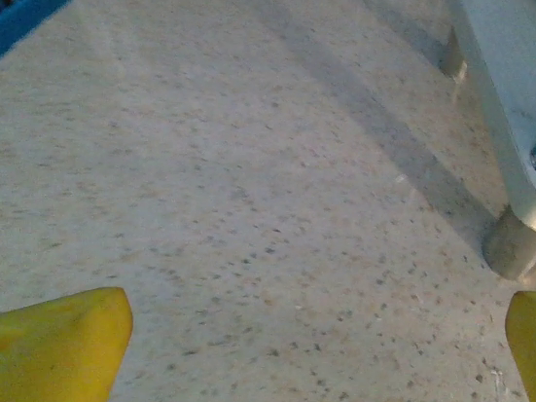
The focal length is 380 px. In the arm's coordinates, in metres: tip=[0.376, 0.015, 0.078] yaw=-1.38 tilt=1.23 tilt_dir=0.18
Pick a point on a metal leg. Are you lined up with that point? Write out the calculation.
Metal leg: pixel (513, 248)
Where the gripper would land if it went straight down: (310, 386)
Gap right in the image ≈ 0.086 m
Gap up in the image ≈ 0.049 m
Image right, in the arm's axes = (cos(yaw), sin(yaw)) = (cos(-1.38), sin(-1.38)) = (0.190, -0.982)
Image up, in the arm's axes = (-sin(yaw), cos(yaw)) = (0.982, 0.190)
Move = gap right · image right + gap up · image up = 0.086 · (0.190, -0.982) + 0.049 · (0.982, 0.190) = (0.064, -0.075) m
Target = tip + move = (0.376, 0.015) + (0.064, -0.075) = (0.440, -0.060) m
Length of the move = √(0.064² + (-0.075)²) = 0.099 m
Lined up (within 0.02 m)? 0.099 ≥ 0.02, so no
